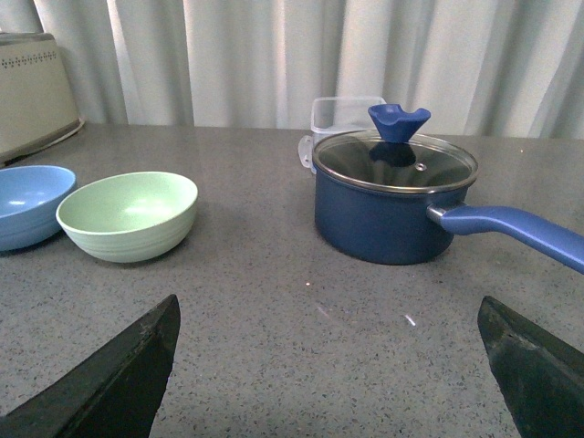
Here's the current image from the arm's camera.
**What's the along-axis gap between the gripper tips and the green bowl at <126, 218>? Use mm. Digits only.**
291

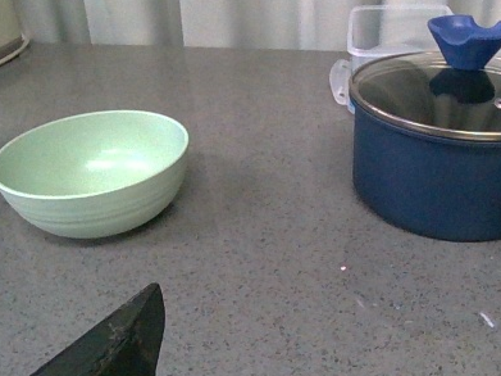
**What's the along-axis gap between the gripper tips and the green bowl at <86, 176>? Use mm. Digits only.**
289

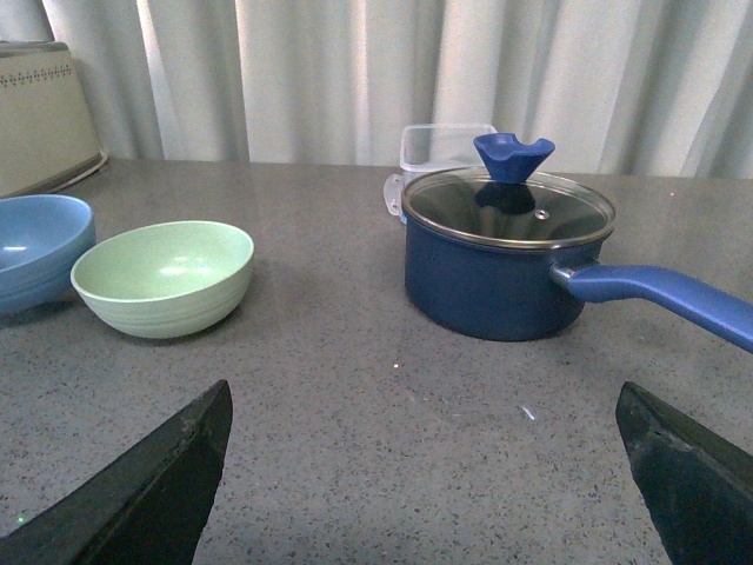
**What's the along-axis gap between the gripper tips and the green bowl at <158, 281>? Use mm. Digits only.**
288

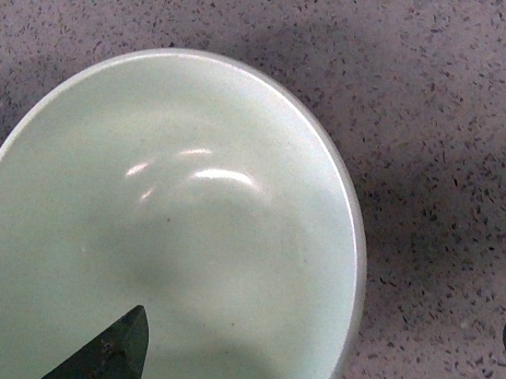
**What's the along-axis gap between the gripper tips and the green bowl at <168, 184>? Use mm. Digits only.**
87

